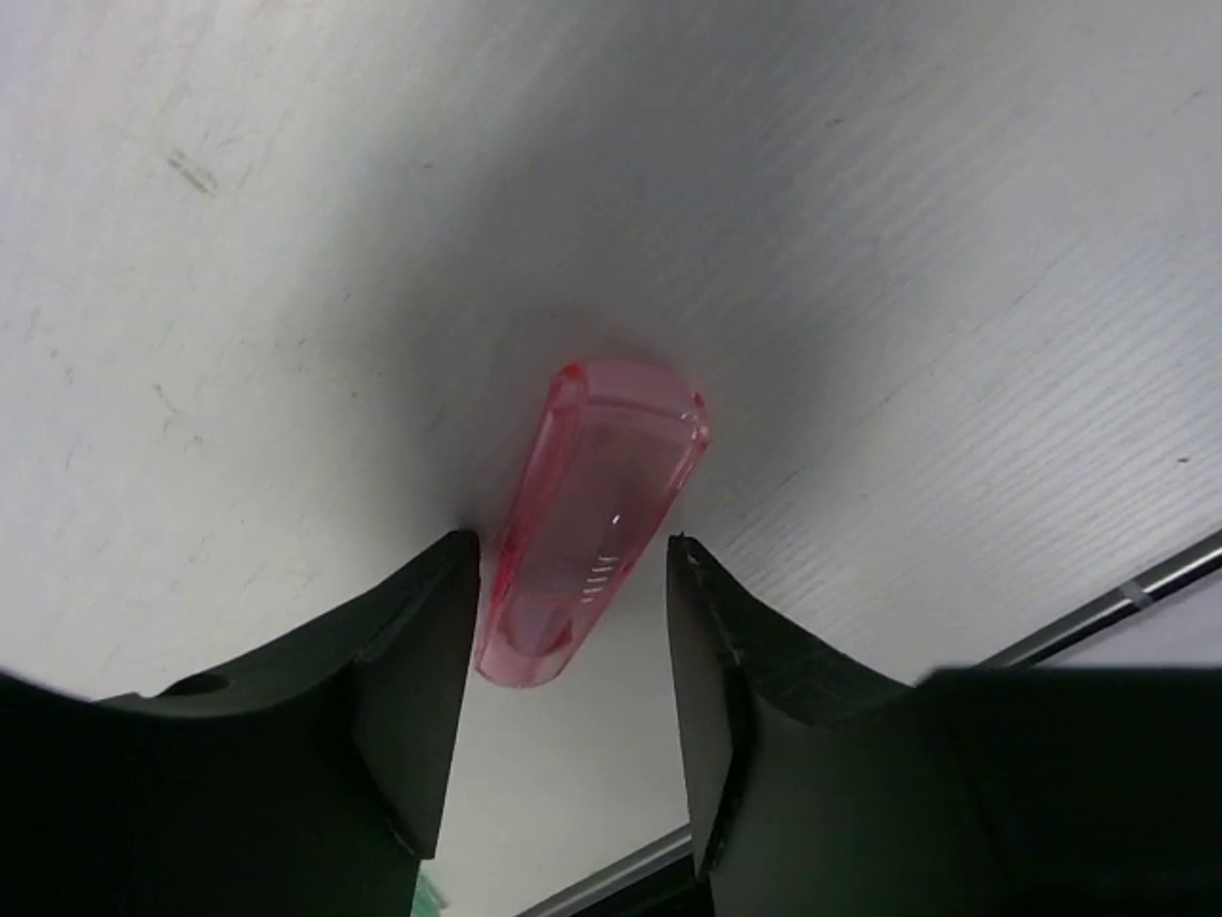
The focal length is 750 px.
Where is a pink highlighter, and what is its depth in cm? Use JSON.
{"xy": [621, 438], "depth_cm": 12.3}
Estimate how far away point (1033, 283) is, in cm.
11.9
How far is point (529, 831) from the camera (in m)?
0.24
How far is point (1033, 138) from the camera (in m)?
0.10
